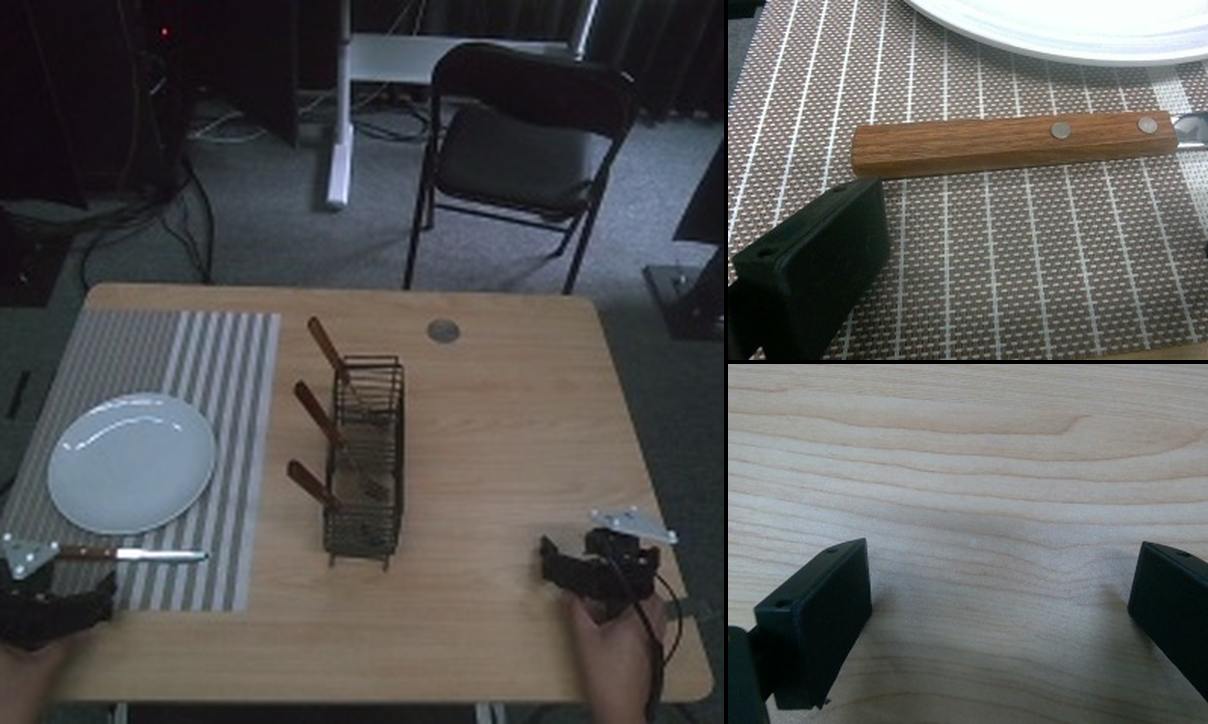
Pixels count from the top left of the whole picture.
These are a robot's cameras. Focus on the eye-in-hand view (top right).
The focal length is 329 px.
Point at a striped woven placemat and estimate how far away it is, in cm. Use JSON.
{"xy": [999, 247], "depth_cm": 9.5}
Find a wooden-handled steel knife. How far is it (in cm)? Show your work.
Position in the image: (1014, 141)
Edge pixels: (1093, 115), (1096, 159)
Size in pixels = sqrt((1096 - 1093)^2 + (159 - 115)^2) = 44 px
Physical size ≈ 1.4 cm
Distance = focal length * physical size / size in pixels = 329 * 1.4 / 44 = 10.5 cm
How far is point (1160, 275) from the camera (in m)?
0.092
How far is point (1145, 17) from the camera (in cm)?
13.4
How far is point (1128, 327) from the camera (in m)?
0.086
